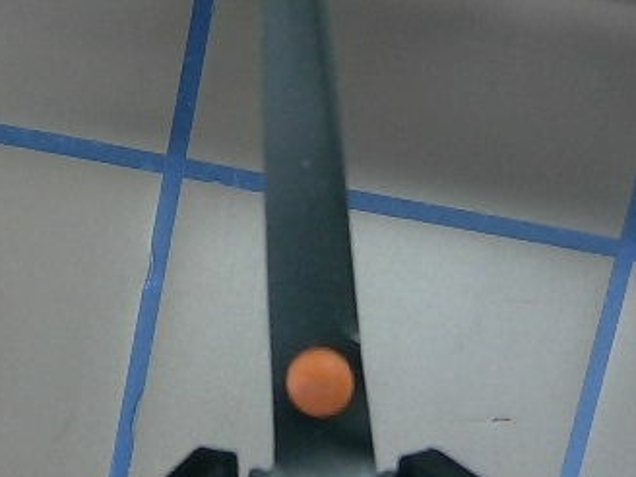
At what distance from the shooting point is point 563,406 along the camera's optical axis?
503 millimetres

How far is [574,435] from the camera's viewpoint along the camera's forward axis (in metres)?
0.508

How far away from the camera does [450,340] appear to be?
486 millimetres

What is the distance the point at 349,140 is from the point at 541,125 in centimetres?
9.8

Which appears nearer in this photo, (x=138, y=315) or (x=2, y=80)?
(x=2, y=80)

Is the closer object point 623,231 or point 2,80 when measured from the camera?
point 2,80

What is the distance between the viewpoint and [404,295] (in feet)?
1.566

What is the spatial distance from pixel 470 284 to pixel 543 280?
3.9 cm

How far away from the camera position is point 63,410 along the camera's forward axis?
471 mm

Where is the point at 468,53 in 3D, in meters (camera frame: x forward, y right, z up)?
(0.449, 0.075, 0.093)

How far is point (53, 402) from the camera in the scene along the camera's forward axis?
0.469 metres

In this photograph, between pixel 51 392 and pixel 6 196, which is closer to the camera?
pixel 6 196

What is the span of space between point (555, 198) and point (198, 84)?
192 mm

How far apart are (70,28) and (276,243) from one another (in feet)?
1.024

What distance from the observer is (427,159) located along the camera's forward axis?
1.511 feet

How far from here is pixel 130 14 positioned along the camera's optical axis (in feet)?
1.394

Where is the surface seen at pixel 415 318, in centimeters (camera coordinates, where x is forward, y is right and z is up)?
(48.1, 5.1, -4.2)

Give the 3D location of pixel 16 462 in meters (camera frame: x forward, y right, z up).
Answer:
(0.475, -0.159, -0.118)

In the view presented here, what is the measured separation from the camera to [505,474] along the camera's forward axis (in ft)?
1.669

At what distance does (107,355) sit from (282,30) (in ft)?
1.108

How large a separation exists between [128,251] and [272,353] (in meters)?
0.319
